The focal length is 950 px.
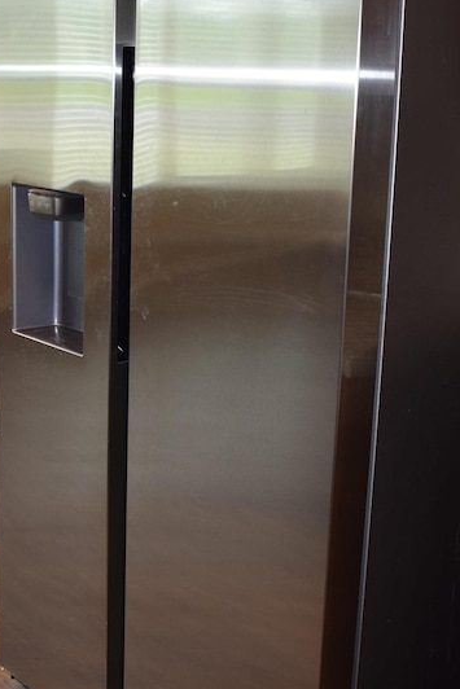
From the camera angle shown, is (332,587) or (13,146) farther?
(13,146)

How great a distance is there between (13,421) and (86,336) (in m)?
0.33

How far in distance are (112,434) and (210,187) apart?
54cm

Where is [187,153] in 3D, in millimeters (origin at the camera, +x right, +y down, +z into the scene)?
(-72, -323, 1574)

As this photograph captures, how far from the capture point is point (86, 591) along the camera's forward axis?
6.39 feet

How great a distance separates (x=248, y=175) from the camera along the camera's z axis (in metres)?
1.49

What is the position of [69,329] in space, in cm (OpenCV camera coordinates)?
(-34, -3, 199)

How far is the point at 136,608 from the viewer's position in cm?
185

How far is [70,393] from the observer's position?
1.88 meters

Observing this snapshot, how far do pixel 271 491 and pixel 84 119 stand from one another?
0.75 metres

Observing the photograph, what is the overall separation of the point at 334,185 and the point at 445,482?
0.65 m

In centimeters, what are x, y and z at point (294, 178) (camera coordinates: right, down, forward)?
(10, -25, 143)

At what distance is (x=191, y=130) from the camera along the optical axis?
156cm

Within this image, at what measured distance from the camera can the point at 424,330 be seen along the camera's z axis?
5.26 feet

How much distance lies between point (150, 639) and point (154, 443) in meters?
0.39

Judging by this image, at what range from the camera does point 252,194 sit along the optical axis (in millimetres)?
1498

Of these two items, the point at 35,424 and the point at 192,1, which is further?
the point at 35,424

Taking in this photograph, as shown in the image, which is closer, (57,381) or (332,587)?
(332,587)

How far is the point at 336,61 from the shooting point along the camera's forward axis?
1.35 metres

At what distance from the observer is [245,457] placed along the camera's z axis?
160 centimetres

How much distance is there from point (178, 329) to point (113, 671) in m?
0.77
